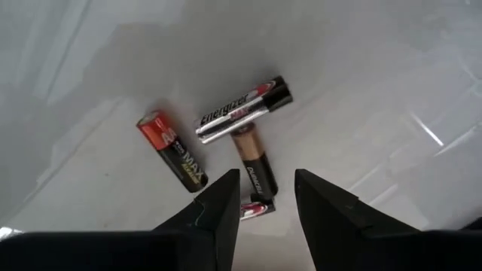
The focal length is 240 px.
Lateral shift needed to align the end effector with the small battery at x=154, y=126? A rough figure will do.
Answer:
left by 5 cm
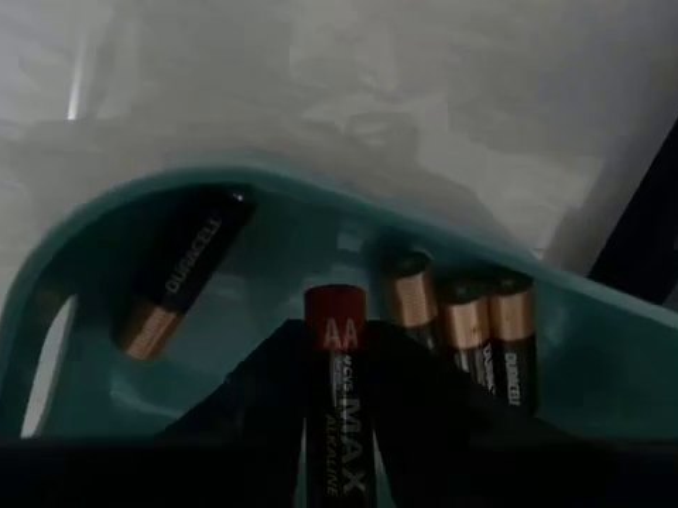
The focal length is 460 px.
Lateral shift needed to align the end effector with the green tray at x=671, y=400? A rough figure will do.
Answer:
right by 9 cm
